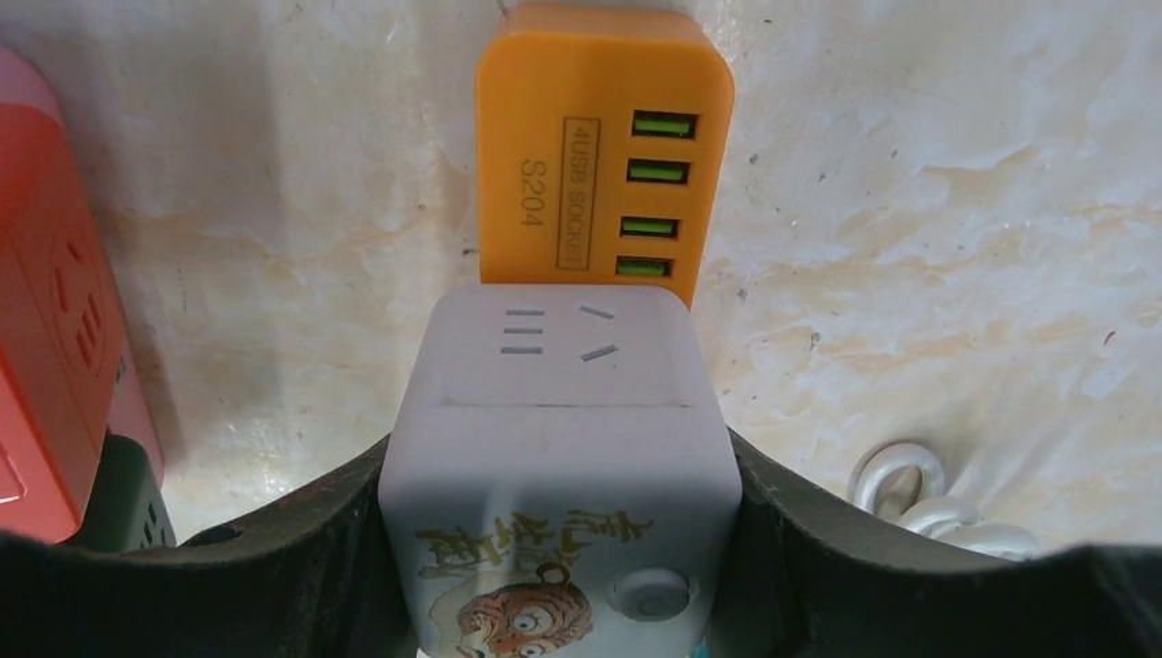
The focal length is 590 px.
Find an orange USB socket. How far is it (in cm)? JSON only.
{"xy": [603, 81], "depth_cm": 10.7}
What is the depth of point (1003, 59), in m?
0.136
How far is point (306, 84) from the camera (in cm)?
13.5
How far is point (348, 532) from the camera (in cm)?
7.7
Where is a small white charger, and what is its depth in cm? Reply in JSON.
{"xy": [562, 487], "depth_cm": 8.8}
